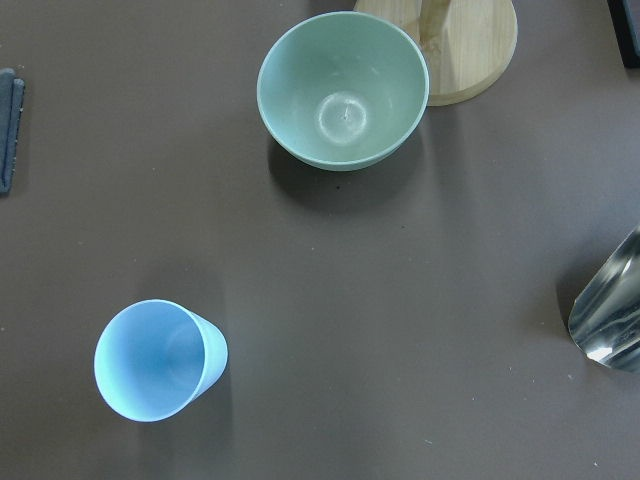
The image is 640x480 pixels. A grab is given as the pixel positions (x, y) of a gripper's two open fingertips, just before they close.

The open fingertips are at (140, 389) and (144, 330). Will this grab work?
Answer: No

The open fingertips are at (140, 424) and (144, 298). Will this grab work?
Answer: Yes

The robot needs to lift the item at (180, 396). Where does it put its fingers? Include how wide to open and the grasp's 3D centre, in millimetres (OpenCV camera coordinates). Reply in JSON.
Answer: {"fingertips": [[166, 425], [168, 294]], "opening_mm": 90, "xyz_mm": [-109, 84, 327]}

